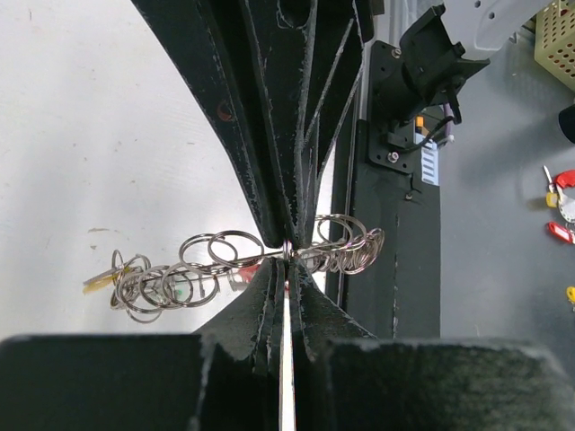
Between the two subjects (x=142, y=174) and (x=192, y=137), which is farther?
(x=192, y=137)

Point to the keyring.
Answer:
(199, 271)

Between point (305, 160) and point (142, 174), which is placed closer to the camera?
point (305, 160)

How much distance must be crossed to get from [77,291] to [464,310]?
435 millimetres

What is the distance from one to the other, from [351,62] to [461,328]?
1.402 feet

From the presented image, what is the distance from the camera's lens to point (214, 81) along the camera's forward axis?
113 mm

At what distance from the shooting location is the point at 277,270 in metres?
0.124

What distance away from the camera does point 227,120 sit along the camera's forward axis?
12.0 centimetres

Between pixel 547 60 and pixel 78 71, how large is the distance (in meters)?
0.745

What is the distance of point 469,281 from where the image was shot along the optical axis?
501 millimetres

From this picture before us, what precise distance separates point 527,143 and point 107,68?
620 millimetres

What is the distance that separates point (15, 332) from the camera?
31.4 cm

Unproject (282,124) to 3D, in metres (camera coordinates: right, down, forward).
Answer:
(-0.001, -0.027, 0.116)

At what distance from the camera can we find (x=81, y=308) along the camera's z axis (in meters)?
0.335

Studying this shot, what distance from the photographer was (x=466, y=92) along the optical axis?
0.607 m

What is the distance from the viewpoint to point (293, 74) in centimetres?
10.7

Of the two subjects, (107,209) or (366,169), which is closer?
(107,209)

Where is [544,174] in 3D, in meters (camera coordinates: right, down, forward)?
(0.414, -0.066, 0.620)
